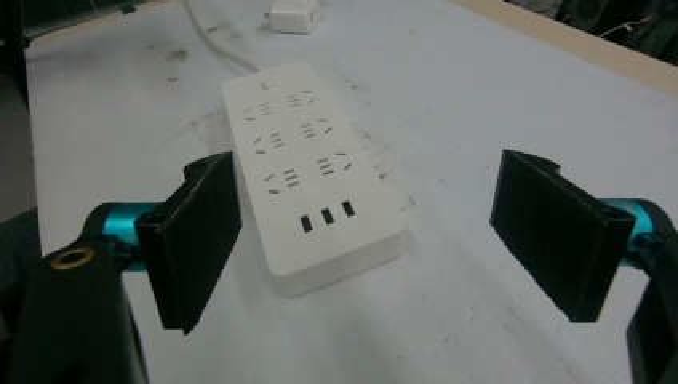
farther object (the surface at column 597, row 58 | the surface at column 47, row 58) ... The surface at column 47, row 58.
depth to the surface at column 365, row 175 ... 23.6 cm.
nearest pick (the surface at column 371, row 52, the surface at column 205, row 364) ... The surface at column 205, row 364.
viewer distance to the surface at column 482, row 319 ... 19.8 cm.
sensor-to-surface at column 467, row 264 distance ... 22.0 cm.
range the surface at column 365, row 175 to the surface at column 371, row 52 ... 21.5 cm.
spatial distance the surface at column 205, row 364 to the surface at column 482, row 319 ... 15.9 cm.
